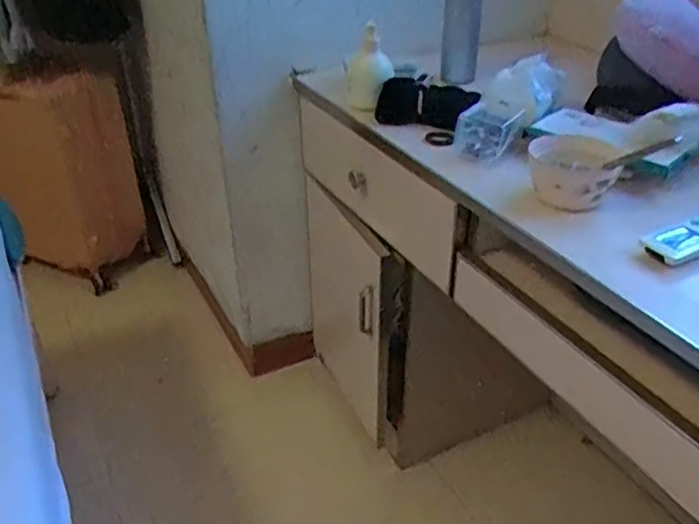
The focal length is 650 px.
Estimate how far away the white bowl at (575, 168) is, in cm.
80.5
